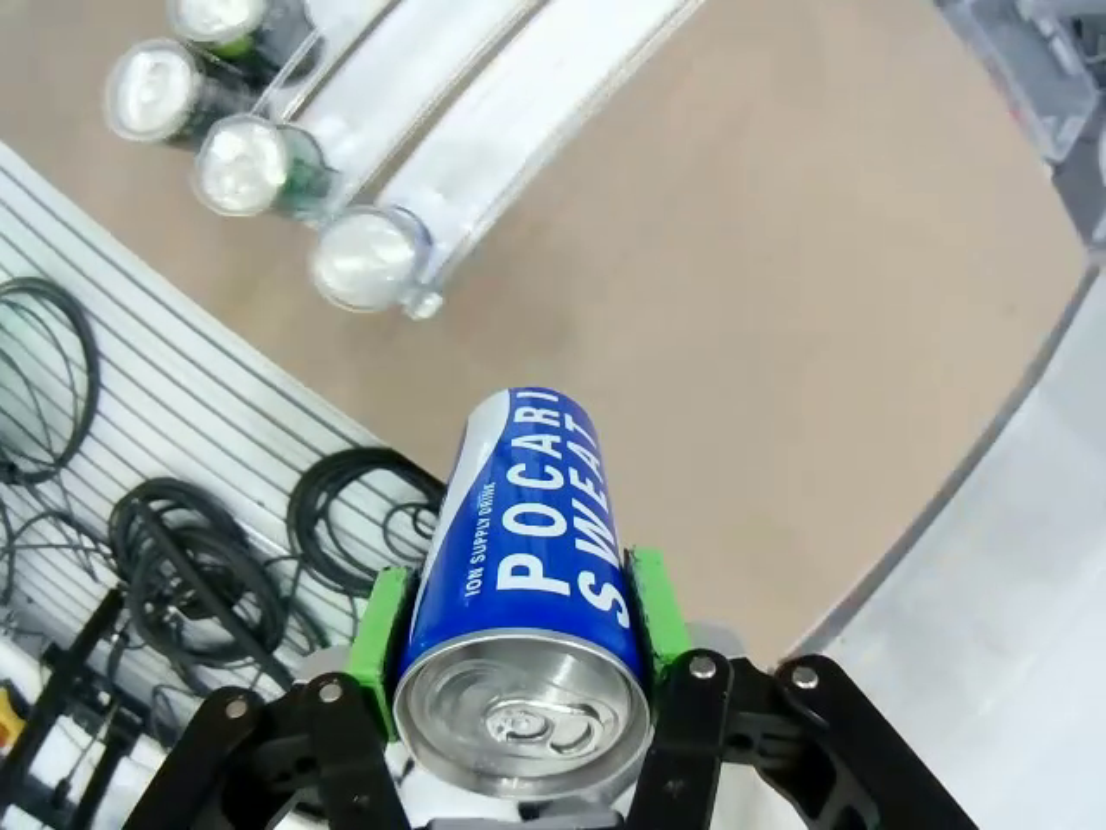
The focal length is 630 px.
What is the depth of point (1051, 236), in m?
0.475
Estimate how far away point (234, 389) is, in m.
0.572
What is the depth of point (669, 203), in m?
0.429
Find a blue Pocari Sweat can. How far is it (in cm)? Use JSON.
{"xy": [521, 699], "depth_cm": 11.0}
